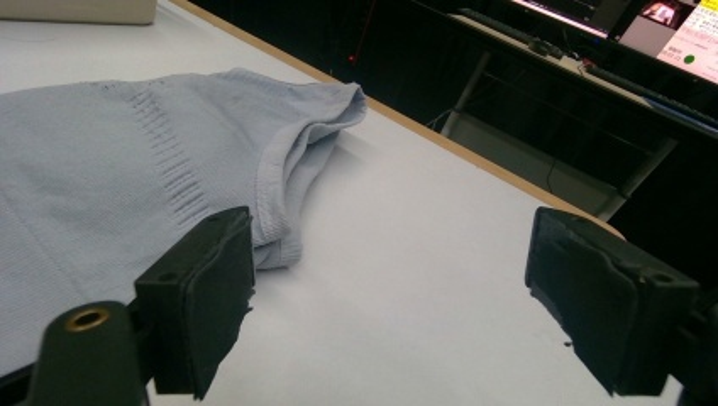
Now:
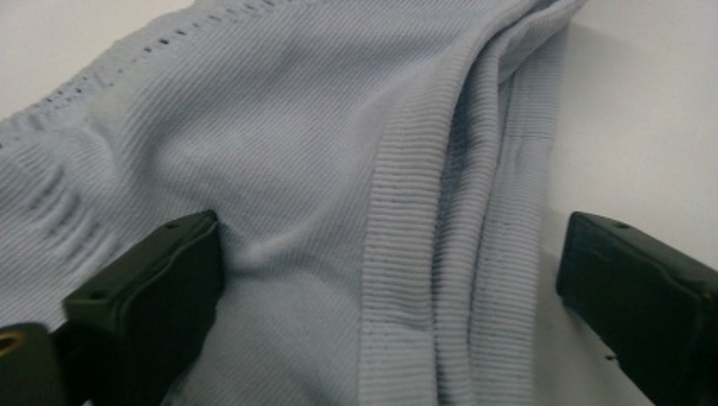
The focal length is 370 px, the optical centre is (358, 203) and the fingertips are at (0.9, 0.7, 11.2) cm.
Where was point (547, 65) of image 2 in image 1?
[321, 148]
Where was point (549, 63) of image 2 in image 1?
[322, 147]
